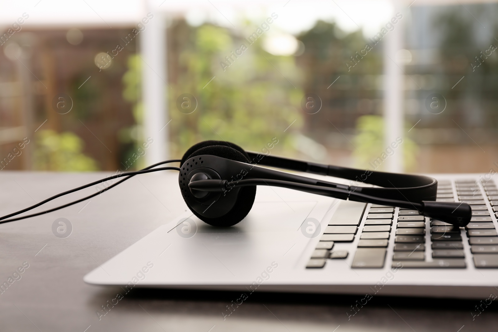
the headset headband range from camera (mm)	456
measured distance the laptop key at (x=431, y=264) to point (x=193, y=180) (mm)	144
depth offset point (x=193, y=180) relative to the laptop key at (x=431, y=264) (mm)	75
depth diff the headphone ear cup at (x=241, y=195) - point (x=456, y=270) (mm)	90
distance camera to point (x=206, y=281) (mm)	297
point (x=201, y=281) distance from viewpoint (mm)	298
